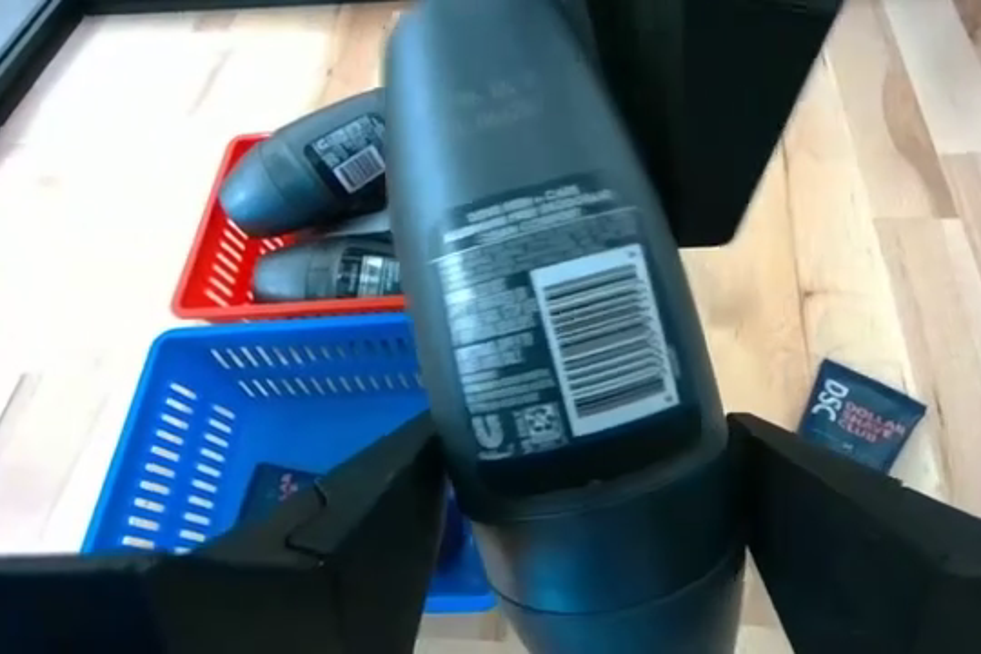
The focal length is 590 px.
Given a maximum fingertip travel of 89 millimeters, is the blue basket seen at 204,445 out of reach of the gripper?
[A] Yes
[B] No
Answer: A
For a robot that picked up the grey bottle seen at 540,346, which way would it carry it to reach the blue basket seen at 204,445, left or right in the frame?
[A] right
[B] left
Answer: B
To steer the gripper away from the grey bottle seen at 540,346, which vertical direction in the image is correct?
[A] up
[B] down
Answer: B
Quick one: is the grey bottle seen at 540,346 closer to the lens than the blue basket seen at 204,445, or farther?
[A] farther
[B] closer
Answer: B
